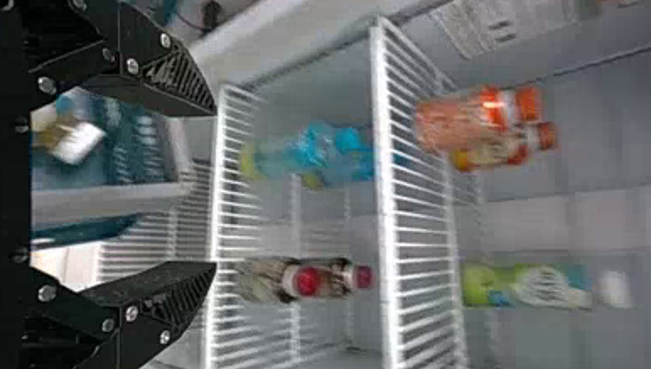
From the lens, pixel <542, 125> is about 0.47 m away.
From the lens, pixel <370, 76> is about 0.57 m away.
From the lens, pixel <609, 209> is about 0.51 m away.
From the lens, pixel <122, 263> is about 0.87 m away.
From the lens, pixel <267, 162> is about 0.55 m away.
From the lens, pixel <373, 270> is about 0.75 m away.
